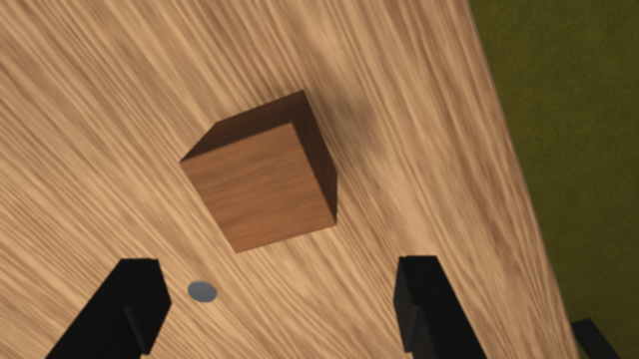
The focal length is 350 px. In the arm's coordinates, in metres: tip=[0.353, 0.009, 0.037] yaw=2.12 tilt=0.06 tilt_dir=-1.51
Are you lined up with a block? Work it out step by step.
Block: pixel (266, 174)
Where the gripper would land: (302, 175)
Offset right in the picture ≈ -0.017 m
Offset up in the picture ≈ 0.000 m
Picture right, in the arm's axes = (cos(yaw), sin(yaw)) = (cos(2.12), sin(2.12)) = (-0.522, 0.853)
Picture up, in the arm's axes = (-sin(yaw), cos(yaw)) = (-0.853, -0.522)
Move = offset right * picture right + offset up * picture up = -0.017 * (-0.522, 0.853) + 0.000 * (-0.853, -0.522) = (0.009, -0.015) m
Goal = tip + move = (0.353, 0.009) + (0.009, -0.015) = (0.362, -0.006) m
Length of the move = sqrt(0.009^2 + (-0.015)^2) = 0.017 m
Lined up (within 0.02 m)? 0.017 < 0.02, so yes
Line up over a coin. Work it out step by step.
Coin: pixel (202, 291)
Where the gripper would land: (302, 175)
Offset right in the picture ≈ -0.090 m
Offset up in the picture ≈ -0.138 m
Picture right, in the arm's axes = (cos(yaw), sin(yaw)) = (cos(2.12), sin(2.12)) = (-0.522, 0.853)
Picture up, in the arm's axes = (-sin(yaw), cos(yaw)) = (-0.853, -0.522)
Move = offset right * picture right + offset up * picture up = -0.090 * (-0.522, 0.853) + (-0.138) * (-0.853, -0.522) = (0.165, -0.005) m
Goal = tip + move = (0.353, 0.009) + (0.165, -0.005) = (0.518, 0.004) m
Length of the move = sqrt(0.165^2 + (-0.005)^2) = 0.165 m
Lined up already (within 0.02 m)? 0.165 >= 0.02, so no
